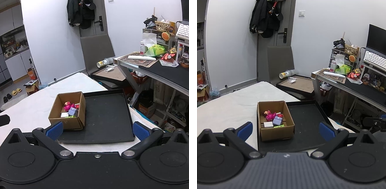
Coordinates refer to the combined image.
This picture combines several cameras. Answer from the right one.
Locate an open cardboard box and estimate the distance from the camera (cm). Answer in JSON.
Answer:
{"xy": [275, 128], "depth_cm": 42.5}

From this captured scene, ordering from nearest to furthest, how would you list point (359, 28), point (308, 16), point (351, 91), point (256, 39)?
point (351, 91), point (359, 28), point (308, 16), point (256, 39)

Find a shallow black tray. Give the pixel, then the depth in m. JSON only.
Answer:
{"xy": [308, 123], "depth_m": 0.594}

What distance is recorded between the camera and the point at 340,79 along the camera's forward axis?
653 millimetres

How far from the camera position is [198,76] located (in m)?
1.511

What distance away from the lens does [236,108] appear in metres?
0.632

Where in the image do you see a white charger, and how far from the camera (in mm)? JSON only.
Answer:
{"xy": [268, 124], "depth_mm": 521}

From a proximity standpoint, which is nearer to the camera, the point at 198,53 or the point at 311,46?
the point at 311,46

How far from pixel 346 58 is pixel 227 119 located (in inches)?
37.99

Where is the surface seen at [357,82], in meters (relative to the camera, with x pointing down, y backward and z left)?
(-0.088, -0.669, -0.474)

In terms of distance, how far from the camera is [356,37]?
736 mm

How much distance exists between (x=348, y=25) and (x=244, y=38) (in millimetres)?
1477

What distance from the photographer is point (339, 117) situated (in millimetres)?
1174

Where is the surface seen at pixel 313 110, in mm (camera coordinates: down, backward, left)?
(107, -699, -147)

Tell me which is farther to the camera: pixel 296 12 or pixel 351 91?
pixel 296 12

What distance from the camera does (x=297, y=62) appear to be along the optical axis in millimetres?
1287

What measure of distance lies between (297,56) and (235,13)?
116.7cm

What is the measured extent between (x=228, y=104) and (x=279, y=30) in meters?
1.164

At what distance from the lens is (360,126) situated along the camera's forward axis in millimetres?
844

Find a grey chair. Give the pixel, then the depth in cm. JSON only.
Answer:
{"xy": [280, 64], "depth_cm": 116.3}

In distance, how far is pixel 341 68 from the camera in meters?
0.688
